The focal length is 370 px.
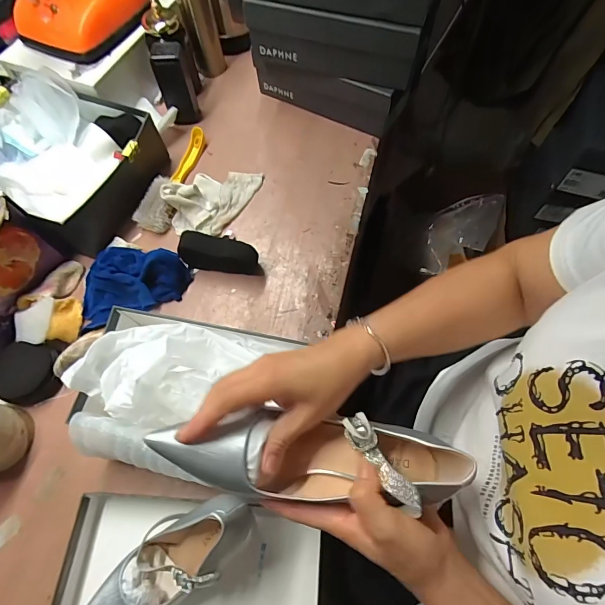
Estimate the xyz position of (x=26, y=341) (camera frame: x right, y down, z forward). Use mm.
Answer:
(-404, 58, 550)

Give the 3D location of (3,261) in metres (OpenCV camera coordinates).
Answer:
(-0.430, -0.057, 0.547)

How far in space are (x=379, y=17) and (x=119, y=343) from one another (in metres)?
0.60

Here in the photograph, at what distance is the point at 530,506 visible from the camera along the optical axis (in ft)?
0.77

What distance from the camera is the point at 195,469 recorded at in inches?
11.17

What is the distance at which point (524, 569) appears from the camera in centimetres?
23.0

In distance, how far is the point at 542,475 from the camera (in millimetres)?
233

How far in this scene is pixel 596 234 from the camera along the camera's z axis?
0.879ft

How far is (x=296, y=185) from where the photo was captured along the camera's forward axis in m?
0.71

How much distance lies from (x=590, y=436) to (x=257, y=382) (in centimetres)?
22.2

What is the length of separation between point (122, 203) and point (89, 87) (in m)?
0.22

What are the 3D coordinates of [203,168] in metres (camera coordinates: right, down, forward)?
(-0.186, -0.252, 0.718)

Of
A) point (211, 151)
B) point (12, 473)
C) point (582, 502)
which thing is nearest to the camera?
point (582, 502)

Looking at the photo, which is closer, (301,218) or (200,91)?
(301,218)

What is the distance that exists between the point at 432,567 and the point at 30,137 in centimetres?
87.1

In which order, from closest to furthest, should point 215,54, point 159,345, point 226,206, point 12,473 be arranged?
point 159,345 → point 12,473 → point 226,206 → point 215,54

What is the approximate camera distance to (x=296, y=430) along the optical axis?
29.3cm

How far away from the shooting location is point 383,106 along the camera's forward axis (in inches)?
26.47

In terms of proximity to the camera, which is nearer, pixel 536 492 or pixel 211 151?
pixel 536 492

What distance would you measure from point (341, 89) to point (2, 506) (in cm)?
83.1

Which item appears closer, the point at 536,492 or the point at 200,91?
the point at 536,492

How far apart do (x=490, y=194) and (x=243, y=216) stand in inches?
28.31

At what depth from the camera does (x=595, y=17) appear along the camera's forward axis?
699mm
